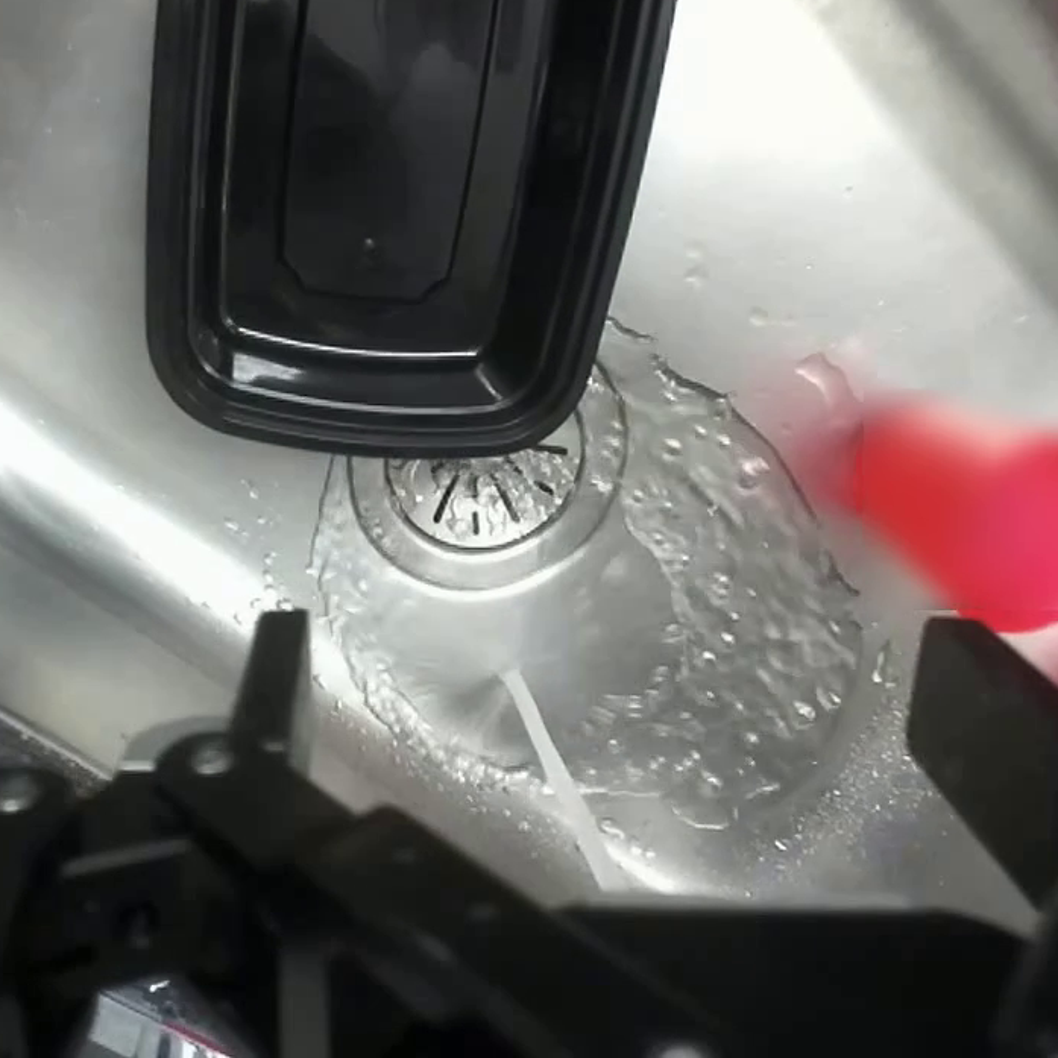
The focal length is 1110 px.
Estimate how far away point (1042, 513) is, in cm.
39.2
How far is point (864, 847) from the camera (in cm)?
54.3
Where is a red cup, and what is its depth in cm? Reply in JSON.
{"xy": [999, 501], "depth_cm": 39.0}
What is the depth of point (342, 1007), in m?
0.10
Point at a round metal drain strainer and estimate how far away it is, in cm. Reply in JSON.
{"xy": [472, 521], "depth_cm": 45.5}
